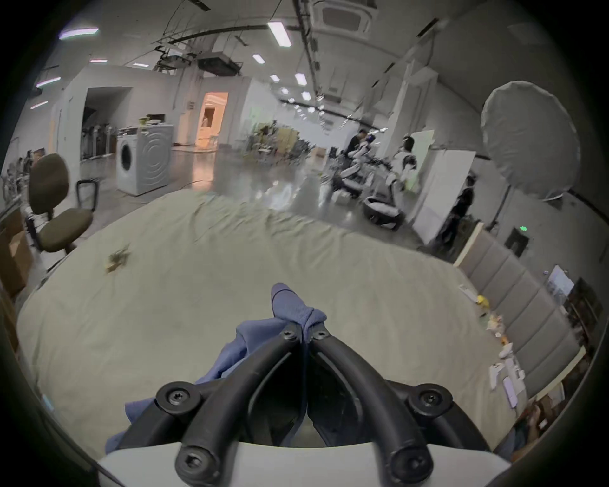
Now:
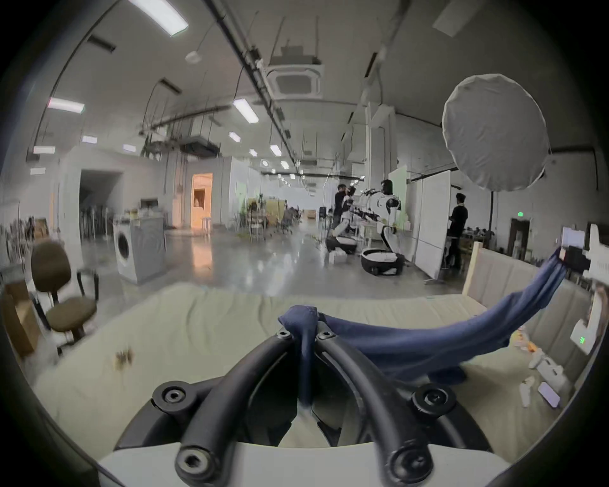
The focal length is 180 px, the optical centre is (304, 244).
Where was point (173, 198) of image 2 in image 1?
[181, 114]
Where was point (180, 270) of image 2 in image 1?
[181, 185]
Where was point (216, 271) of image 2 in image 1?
[217, 189]
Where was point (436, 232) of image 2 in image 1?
[442, 204]
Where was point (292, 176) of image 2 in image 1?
[311, 109]
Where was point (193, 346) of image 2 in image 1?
[196, 245]
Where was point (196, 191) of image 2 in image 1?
[207, 109]
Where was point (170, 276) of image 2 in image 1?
[170, 188]
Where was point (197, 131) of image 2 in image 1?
[219, 47]
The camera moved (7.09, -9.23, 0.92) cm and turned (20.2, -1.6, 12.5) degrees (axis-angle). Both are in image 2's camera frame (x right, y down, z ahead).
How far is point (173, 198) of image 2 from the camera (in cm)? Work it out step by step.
Match in image 1: (181, 114)
Lens distortion: too large to triangulate
Depth by eye ≈ 597.8 cm
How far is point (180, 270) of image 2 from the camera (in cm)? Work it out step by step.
Match in image 1: (181, 185)
Lens distortion: too large to triangulate
Depth by eye ≈ 238.4 cm
